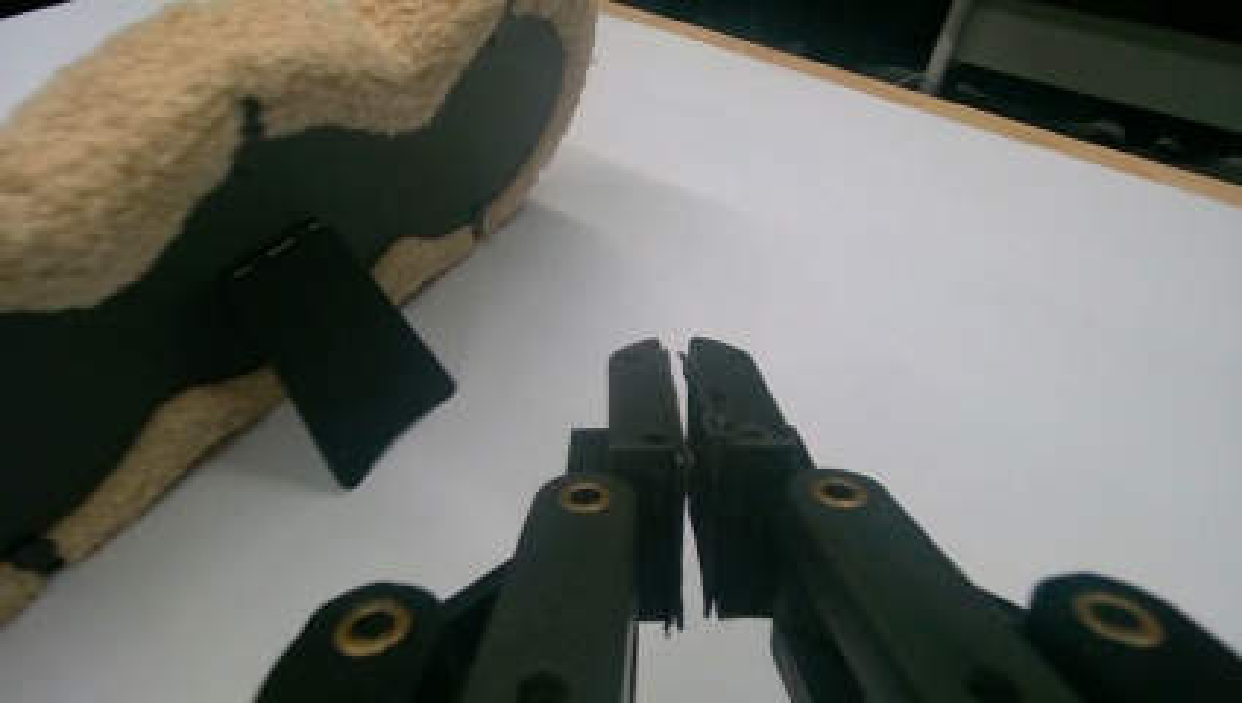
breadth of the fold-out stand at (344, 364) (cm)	4.3
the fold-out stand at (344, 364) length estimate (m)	0.071
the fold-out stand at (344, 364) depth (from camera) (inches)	8.2
